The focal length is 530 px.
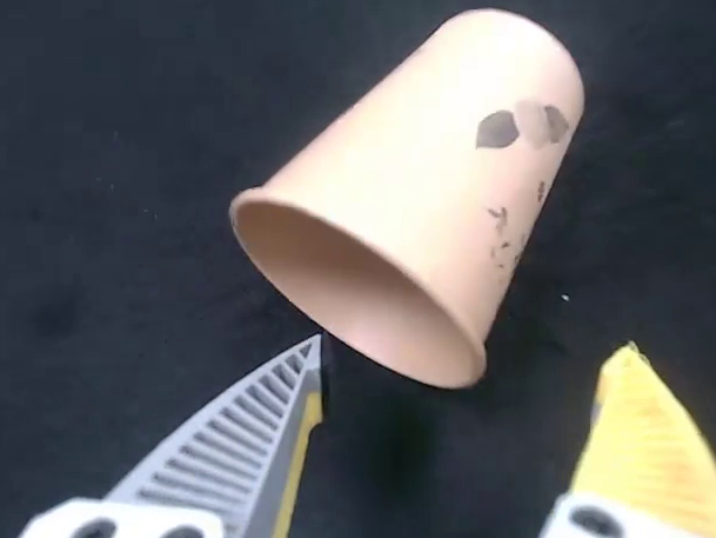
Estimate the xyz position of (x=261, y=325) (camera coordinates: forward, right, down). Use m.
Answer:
(0.170, -0.031, 0.018)

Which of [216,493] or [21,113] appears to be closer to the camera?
[216,493]

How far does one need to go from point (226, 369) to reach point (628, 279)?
0.430 ft

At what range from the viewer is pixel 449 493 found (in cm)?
15.6

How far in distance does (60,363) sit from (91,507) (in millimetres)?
109

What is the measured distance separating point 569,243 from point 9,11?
22.2 centimetres

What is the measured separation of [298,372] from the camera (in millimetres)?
117

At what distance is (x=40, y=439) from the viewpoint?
0.16m

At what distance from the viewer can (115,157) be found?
0.604 ft

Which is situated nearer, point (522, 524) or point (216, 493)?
point (216, 493)

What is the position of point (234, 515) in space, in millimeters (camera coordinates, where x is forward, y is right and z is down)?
(80, -18, 36)

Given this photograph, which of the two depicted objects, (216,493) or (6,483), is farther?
(6,483)

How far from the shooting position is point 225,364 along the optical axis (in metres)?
0.17

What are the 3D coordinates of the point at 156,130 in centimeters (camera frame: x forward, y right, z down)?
(18.7, -7.1, -4.9)

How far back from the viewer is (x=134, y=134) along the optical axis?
0.19 metres

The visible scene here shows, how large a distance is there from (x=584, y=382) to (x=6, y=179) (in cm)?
20.1

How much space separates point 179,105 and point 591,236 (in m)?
0.15

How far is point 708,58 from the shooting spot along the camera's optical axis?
0.647 ft

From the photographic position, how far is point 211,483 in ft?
0.28

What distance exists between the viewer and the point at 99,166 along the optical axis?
183mm

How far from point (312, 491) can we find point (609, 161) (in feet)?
0.47
